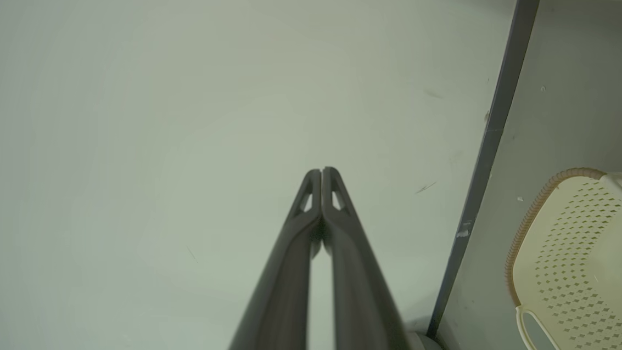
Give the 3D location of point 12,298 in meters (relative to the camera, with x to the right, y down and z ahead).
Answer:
(-0.920, 0.382, 0.775)

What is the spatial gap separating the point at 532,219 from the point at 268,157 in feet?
1.57

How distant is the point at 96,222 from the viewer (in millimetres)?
639

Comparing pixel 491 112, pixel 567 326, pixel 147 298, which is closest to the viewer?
pixel 567 326

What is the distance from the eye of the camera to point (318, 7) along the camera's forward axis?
43.6 cm

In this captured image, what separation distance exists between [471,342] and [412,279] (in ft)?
0.88

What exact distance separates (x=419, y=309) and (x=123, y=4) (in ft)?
4.14

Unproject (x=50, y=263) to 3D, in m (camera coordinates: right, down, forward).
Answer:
(-0.704, 0.241, 0.700)

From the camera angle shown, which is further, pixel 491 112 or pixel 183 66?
pixel 491 112

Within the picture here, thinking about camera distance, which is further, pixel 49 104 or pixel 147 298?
pixel 147 298

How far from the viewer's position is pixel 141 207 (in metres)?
0.63

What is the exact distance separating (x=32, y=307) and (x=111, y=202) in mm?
593

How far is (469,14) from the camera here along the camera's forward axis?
0.47 meters

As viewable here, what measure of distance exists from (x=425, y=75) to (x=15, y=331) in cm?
151.4

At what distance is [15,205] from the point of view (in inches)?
22.79

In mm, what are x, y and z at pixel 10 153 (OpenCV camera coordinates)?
(-607, -42, 508)

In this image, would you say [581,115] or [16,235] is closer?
[581,115]

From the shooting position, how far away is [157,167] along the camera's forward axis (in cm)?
57.7

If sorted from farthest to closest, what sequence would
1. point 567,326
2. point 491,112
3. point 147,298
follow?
point 147,298
point 491,112
point 567,326

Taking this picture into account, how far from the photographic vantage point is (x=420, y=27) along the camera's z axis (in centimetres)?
47.1

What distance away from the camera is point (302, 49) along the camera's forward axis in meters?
0.47

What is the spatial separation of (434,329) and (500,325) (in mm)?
494

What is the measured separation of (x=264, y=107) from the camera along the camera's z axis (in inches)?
20.82
